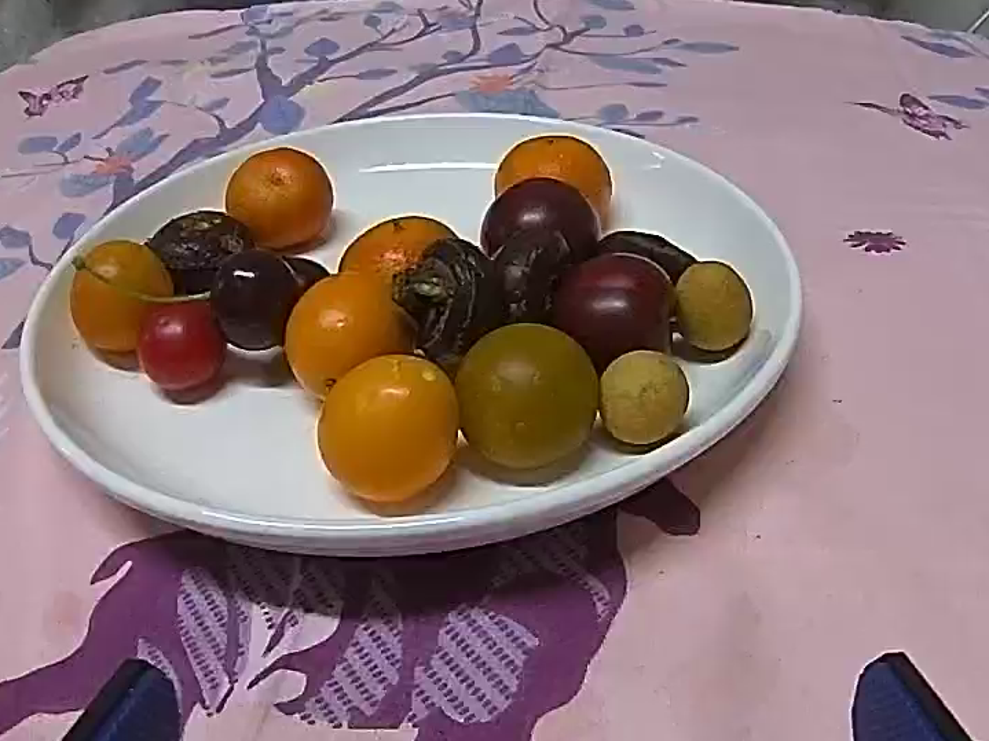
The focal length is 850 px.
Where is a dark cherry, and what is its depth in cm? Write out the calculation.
Location: (256, 289)
Edges: (233, 346), (270, 251)
Span in pixels = sqrt((270 - 233)^2 + (346 - 251)^2) = 102 px
Physical span ≈ 3.2 cm
Distance = focal length * physical span / span in pixels = 850 * 3.2 / 102 = 26.7 cm
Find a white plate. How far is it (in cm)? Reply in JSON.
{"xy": [234, 468], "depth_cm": 23.3}
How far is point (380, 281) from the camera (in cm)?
24.1
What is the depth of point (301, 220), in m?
0.317
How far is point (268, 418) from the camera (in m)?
0.249
